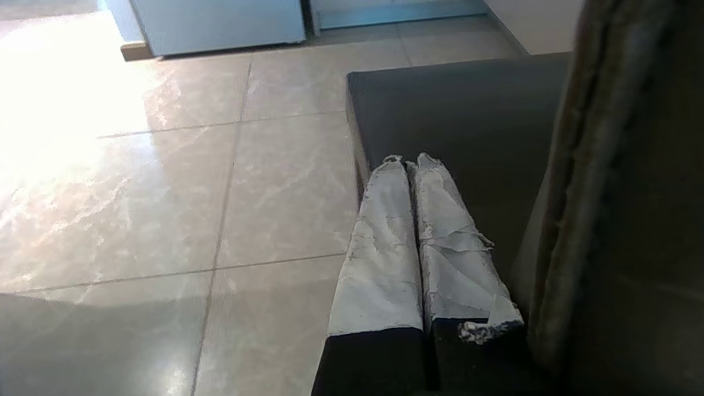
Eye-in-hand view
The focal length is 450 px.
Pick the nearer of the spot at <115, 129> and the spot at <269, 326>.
The spot at <269, 326>
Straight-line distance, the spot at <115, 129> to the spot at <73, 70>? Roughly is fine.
0.4 m
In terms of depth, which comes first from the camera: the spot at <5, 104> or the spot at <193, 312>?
The spot at <193, 312>
